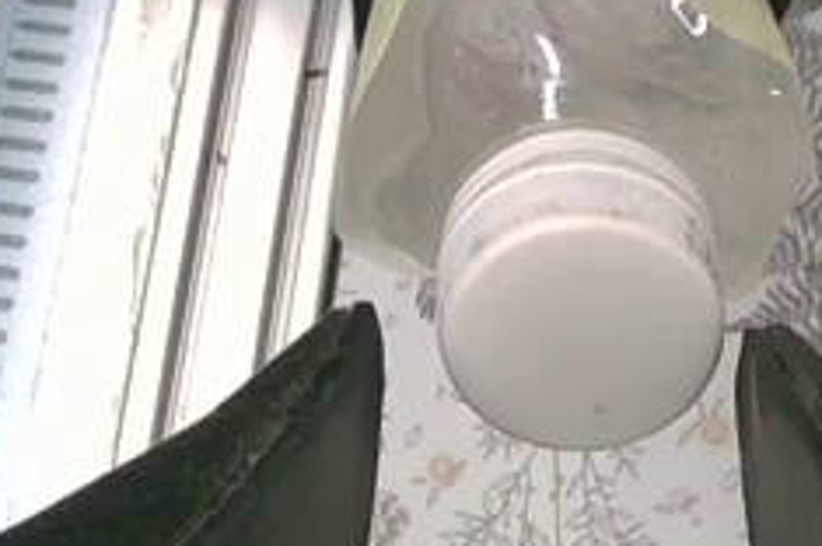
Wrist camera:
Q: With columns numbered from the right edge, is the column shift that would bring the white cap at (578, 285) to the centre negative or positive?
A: Positive.
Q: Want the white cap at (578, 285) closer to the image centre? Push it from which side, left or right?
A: Right.
